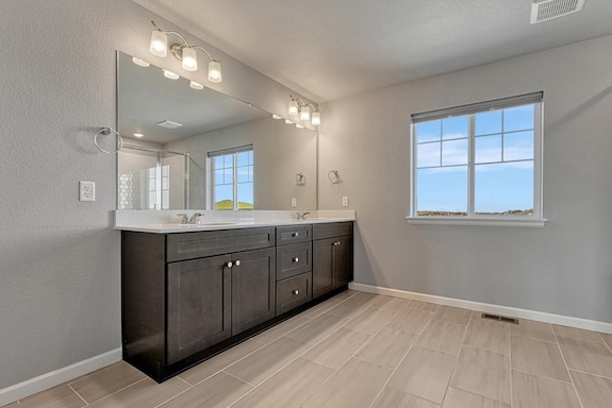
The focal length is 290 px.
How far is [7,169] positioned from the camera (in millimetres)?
1556

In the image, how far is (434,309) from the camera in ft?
8.99

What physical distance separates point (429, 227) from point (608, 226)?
135 cm

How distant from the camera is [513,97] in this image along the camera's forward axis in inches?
99.7

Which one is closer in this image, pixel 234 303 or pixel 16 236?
pixel 16 236

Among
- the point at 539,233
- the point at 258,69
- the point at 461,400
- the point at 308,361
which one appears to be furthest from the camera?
the point at 258,69

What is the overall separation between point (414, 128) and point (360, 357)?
2.39 metres

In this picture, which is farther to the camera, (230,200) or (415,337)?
(230,200)

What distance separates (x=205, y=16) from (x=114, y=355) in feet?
7.87

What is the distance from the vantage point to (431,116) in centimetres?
298

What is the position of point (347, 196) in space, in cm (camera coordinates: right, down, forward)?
(52, -10, 352)

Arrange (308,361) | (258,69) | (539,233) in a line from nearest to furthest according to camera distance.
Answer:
1. (308,361)
2. (539,233)
3. (258,69)

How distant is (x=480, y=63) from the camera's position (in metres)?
2.64

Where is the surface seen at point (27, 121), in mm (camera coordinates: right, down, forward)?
(-1482, -439, 1613)

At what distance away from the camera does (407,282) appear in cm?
308

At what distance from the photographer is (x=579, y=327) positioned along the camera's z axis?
223 centimetres

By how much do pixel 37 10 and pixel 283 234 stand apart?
6.61 feet

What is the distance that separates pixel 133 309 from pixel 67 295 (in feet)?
1.15

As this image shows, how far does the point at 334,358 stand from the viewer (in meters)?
1.87

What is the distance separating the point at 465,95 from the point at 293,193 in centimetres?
206

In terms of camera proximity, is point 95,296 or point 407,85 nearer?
point 95,296

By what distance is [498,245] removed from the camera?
258cm

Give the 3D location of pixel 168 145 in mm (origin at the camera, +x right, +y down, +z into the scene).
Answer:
(-1031, -446, 2232)
